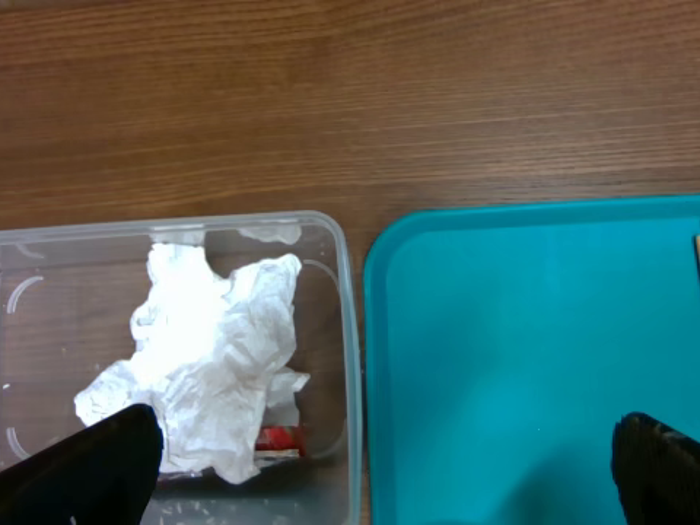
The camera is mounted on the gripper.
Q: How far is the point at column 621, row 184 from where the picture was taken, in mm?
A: Approximately 330 millimetres
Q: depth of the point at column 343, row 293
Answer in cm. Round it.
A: Approximately 26 centimetres
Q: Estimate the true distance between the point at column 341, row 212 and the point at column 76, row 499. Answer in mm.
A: Approximately 302 millimetres
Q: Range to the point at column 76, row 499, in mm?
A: Approximately 74 millimetres
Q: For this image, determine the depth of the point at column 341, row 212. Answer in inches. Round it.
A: Approximately 14 inches
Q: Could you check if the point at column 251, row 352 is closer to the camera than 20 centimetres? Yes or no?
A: No
